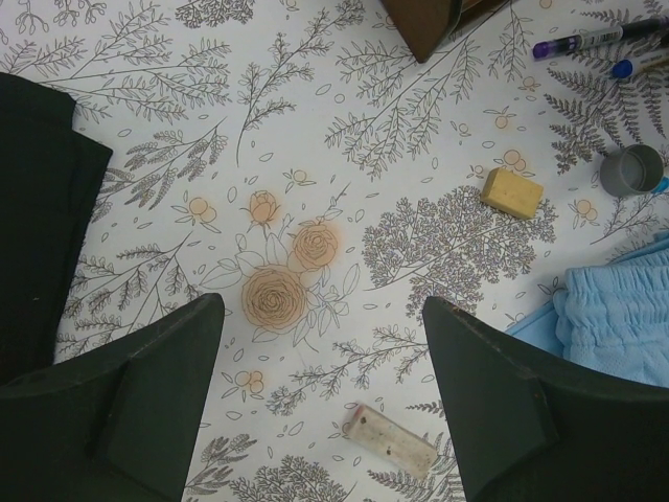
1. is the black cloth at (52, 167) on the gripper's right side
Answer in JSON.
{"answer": false}
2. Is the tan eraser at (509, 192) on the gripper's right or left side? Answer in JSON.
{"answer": "right"}
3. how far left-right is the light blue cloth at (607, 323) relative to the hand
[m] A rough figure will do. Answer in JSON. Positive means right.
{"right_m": 0.16}
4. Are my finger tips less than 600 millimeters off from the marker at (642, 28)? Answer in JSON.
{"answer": true}
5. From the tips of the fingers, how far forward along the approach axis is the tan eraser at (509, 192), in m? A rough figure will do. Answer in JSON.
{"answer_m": 0.11}
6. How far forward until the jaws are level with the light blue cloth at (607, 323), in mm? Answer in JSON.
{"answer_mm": 35}
